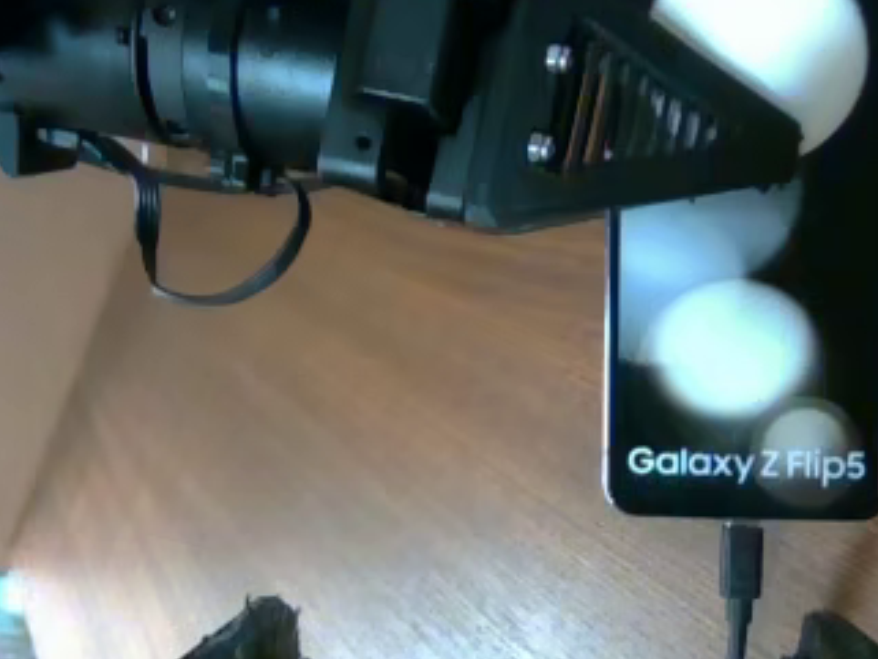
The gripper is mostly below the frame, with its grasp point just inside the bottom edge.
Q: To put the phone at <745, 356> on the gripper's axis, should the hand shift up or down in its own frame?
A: down
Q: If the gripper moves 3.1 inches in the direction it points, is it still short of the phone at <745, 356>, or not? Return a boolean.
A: True
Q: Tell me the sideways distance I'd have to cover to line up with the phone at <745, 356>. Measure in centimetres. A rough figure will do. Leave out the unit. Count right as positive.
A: 5
